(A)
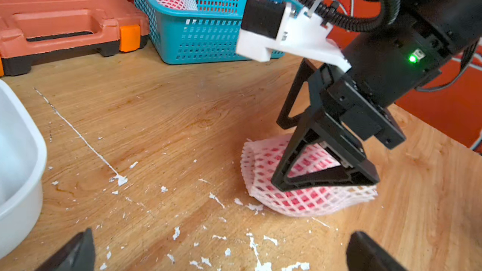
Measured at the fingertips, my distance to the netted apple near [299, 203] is 17.1 centimetres.
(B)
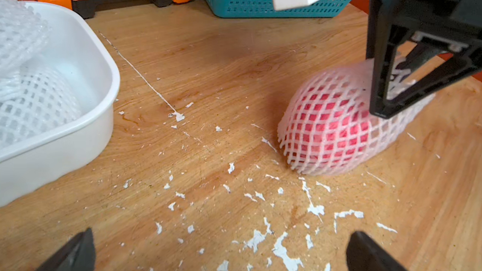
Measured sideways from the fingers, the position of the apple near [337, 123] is 9.3 centimetres right.
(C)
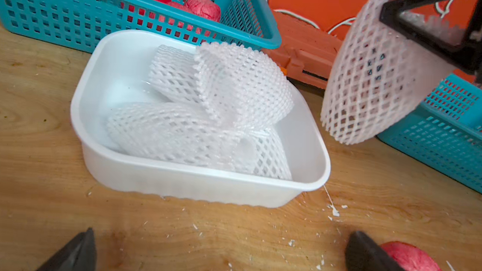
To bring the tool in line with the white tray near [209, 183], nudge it left.
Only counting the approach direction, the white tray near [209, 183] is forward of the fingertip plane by 9.3 centimetres.
